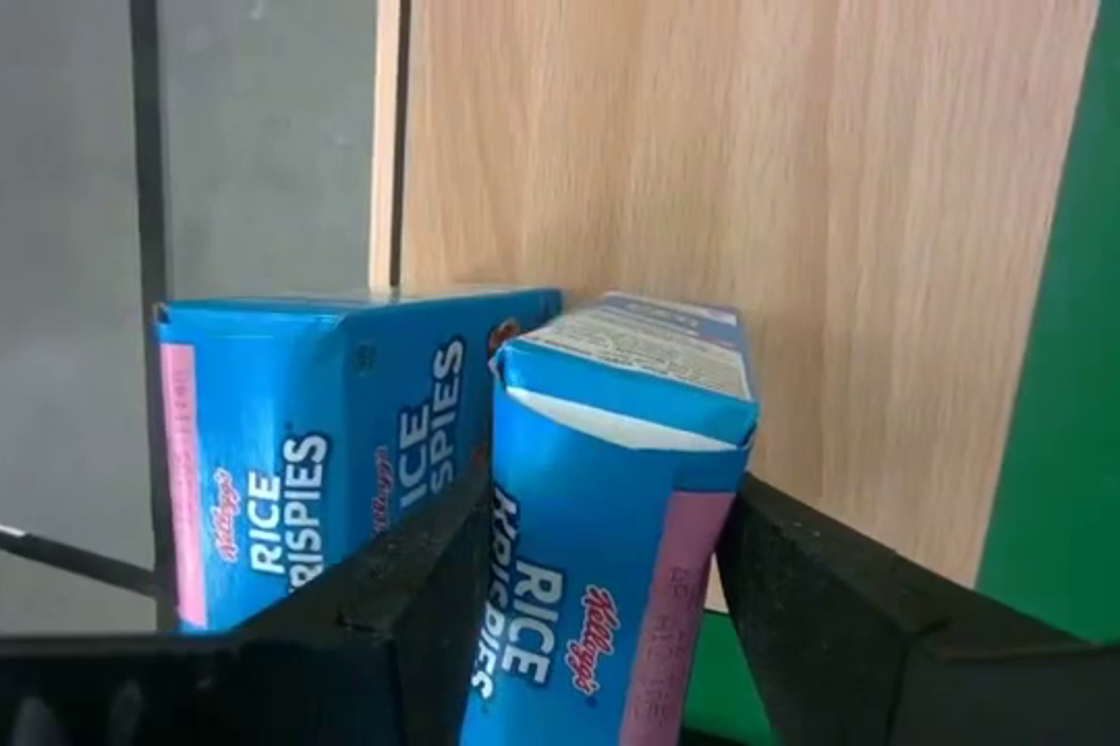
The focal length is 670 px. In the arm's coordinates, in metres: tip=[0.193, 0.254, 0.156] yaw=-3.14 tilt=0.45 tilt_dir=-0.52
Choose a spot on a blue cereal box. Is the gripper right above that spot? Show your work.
Blue cereal box: at (600, 521)
Going straight down, the gripper lands at: (605, 497)
Gap right in the picture ≈ 0.005 m
Gap up in the picture ≈ 0.002 m
Picture right, in the arm's axes = (cos(yaw), sin(yaw)) = (cos(-3.14), sin(-3.14)) = (-1.000, -0.002)
Picture up, in the arm's axes = (-sin(yaw), cos(yaw)) = (0.002, -1.000)
Move = gap right * picture right + gap up * picture up = 0.005 * (-1.000, -0.002) + 0.002 * (0.002, -1.000) = (-0.005, -0.002) m
New position = tip + move = (0.193, 0.254) + (-0.005, -0.002) = (0.188, 0.252) m
Distance to move = sqrt((-0.005)^2 + (-0.002)^2) = 0.005 m
Lined up (within 0.02 m)? 0.005 < 0.02, so yes
